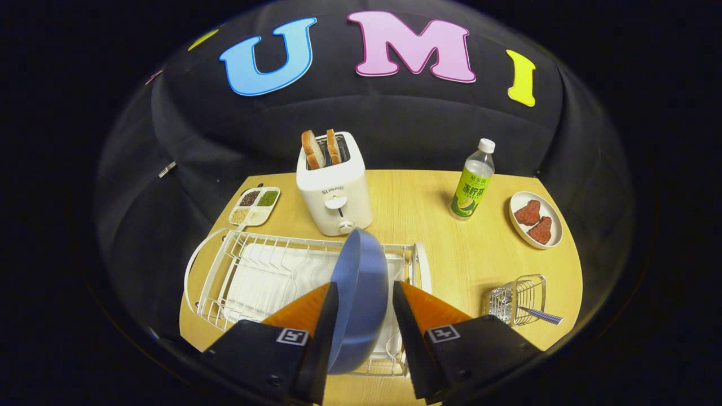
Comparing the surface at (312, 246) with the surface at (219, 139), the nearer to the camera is the surface at (312, 246).
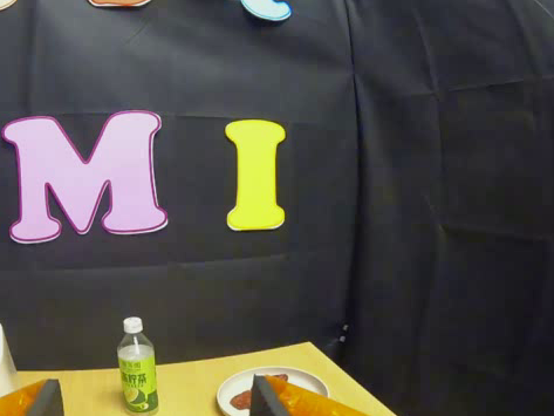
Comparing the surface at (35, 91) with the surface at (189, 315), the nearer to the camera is the surface at (35, 91).
